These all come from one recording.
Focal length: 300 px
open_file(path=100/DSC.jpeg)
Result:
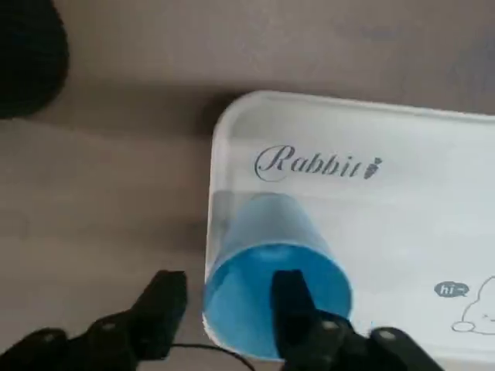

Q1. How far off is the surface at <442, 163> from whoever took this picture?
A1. approx. 20.5 cm

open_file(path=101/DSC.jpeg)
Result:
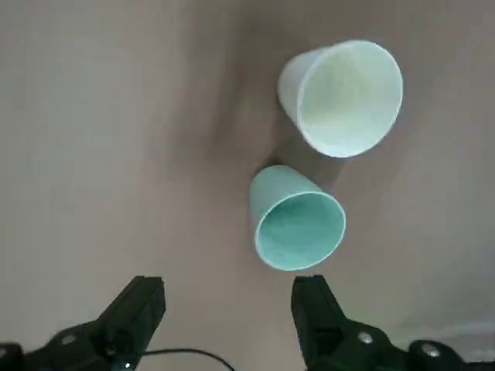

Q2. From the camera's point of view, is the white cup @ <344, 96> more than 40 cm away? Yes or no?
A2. no

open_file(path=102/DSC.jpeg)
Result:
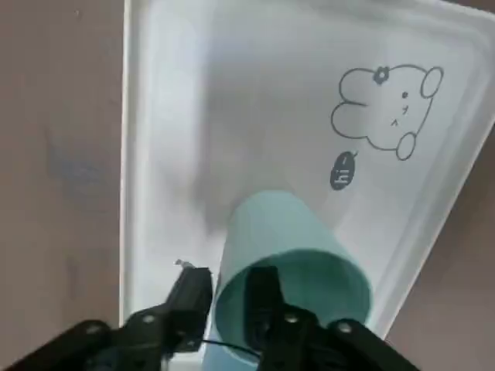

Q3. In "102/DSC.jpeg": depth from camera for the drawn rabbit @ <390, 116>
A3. approx. 18.8 cm

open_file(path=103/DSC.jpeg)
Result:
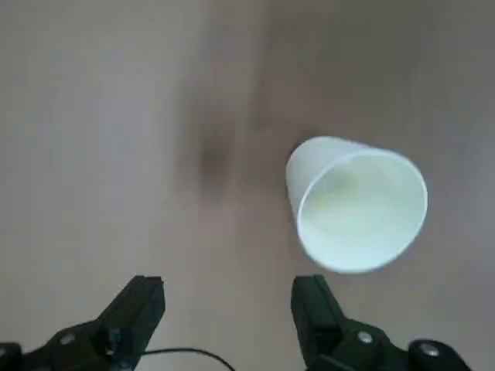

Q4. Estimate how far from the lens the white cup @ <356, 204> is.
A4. approx. 23.0 cm

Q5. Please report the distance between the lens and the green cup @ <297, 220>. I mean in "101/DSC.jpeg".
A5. approx. 29.9 cm

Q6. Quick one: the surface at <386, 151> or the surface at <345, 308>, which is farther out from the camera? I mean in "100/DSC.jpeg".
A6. the surface at <386, 151>

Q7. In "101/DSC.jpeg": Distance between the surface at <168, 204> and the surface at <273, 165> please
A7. approx. 11.3 cm

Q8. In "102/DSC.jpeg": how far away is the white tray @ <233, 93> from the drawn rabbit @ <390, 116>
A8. approx. 10.0 cm

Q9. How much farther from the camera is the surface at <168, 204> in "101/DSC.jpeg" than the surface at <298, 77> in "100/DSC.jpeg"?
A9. 11.1 cm

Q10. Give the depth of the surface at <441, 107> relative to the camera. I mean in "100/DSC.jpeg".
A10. approx. 19.4 cm

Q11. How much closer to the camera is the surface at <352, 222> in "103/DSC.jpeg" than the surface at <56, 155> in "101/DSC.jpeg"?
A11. 3.8 cm

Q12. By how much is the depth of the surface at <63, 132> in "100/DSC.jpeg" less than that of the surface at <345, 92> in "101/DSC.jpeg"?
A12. 6.1 cm

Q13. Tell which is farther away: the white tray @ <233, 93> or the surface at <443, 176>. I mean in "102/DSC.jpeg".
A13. the surface at <443, 176>

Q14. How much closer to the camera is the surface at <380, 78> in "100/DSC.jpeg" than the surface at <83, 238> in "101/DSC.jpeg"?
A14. 11.0 cm

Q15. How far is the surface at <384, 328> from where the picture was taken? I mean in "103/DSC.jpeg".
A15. approx. 32.1 cm

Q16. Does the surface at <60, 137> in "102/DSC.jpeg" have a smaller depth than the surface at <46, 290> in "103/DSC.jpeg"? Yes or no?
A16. yes

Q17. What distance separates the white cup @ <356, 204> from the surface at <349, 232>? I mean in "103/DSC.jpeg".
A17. approx. 2.9 cm

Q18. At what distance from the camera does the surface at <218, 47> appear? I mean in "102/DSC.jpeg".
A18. approx. 16.5 cm

